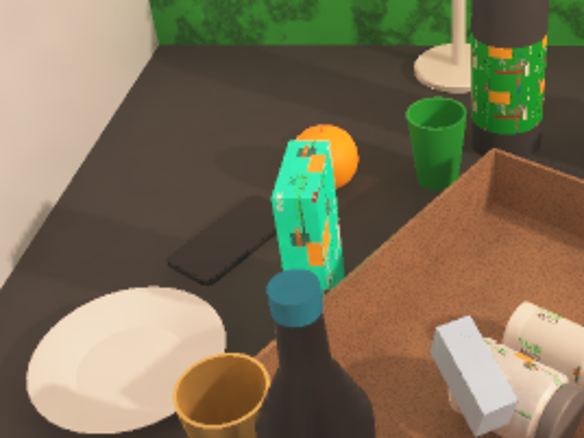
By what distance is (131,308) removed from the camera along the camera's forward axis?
0.938 metres

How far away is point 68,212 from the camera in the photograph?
110.5 cm

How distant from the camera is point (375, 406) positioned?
2.656ft

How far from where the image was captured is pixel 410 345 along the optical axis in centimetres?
86.2

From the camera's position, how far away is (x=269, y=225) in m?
1.025

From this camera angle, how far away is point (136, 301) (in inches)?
37.04

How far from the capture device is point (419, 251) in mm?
924

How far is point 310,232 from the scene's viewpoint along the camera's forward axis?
0.794m

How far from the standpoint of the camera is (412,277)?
933 mm
